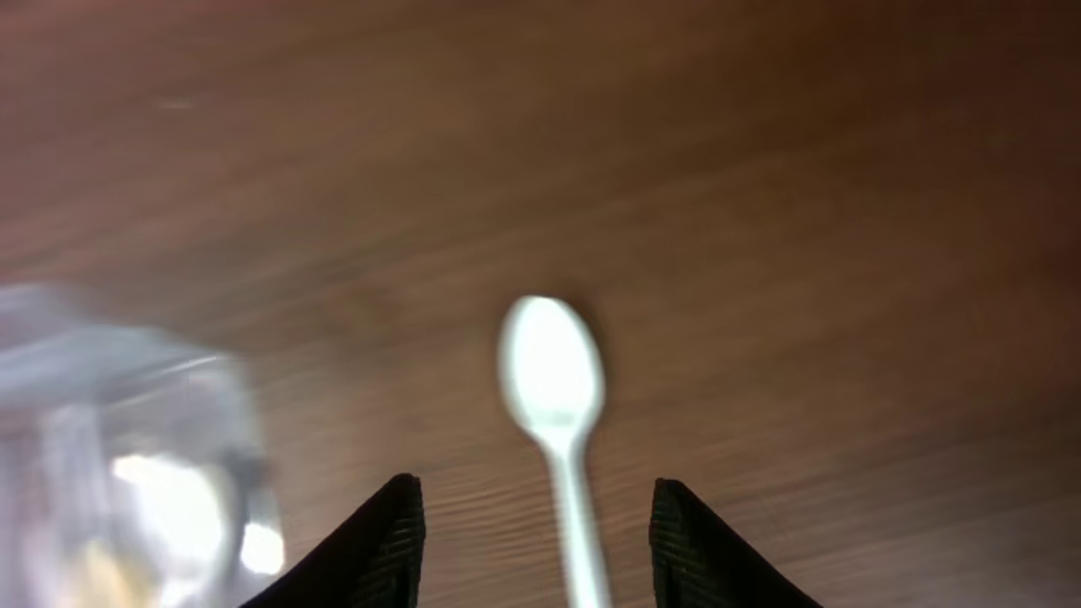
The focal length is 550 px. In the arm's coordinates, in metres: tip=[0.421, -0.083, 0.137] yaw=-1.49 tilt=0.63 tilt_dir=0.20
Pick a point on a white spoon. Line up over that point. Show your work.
White spoon: pixel (549, 360)
Going straight down, the gripper lands at: (565, 448)
Error right in the image: about -0.007 m
Error up in the image: about 0.038 m
Image right, in the arm's axes = (cos(yaw), sin(yaw)) = (cos(-1.49), sin(-1.49)) = (0.081, -0.997)
Image up, in the arm's axes = (-sin(yaw), cos(yaw)) = (0.997, 0.081)
Move = error right * image right + error up * image up = -0.007 * (0.081, -0.997) + 0.038 * (0.997, 0.081) = (0.037, 0.010) m
Target = tip + move = (0.421, -0.083) + (0.037, 0.010) = (0.458, -0.073) m
Distance to move = sqrt(0.037^2 + 0.010^2) = 0.038 m
Lined up before the move (within 0.02 m)? 0.038 >= 0.02, so no
